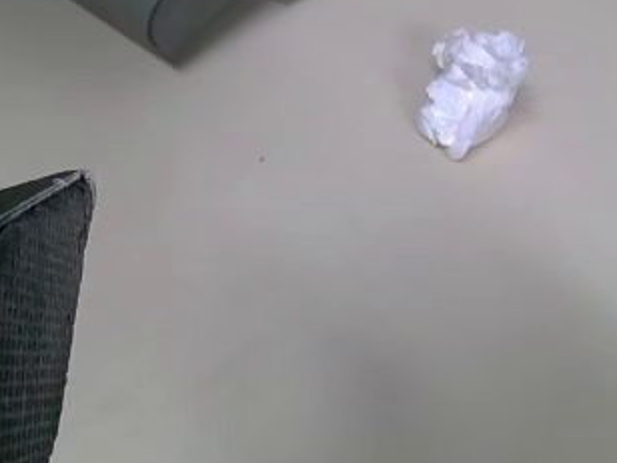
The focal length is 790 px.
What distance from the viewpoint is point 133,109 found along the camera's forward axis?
277mm

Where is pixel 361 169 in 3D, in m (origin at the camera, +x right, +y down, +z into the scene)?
(0.018, -0.022, 0.271)

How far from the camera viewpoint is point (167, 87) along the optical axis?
11.26 inches

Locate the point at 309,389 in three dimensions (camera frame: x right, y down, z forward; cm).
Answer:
(0.0, 4.2, 22.0)

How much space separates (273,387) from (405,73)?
0.14 metres

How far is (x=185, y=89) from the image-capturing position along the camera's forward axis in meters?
0.29

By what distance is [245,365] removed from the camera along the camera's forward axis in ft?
0.73

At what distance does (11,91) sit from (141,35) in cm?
5.1

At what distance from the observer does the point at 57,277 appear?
0.09 m

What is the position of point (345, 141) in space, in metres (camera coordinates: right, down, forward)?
(0.013, -0.032, 0.278)

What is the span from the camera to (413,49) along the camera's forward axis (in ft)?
1.02

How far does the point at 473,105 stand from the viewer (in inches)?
10.43

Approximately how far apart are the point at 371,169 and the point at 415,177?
0.050ft

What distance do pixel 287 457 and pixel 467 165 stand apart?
0.12 meters

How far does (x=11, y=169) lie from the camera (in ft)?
0.84

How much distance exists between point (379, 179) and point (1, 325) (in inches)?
8.09

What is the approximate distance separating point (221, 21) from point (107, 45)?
0.05 metres

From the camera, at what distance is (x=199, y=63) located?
11.63 inches
